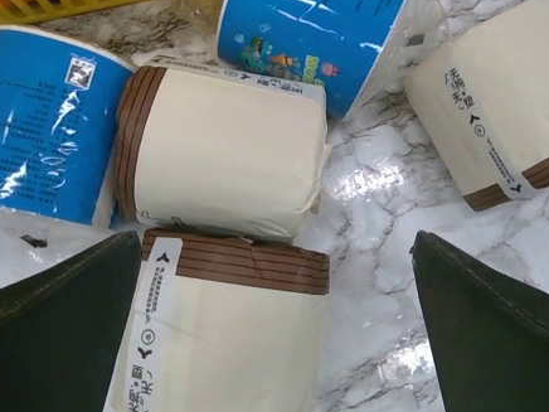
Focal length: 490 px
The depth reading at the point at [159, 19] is 0.392m.
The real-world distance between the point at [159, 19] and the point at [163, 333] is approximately 0.252m.
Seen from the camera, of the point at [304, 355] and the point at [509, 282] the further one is the point at [304, 355].
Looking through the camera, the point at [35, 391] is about 0.096m away.
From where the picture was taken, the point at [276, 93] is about 0.280m away.
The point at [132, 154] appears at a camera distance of 0.267m.
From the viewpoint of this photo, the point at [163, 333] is 0.267m away.
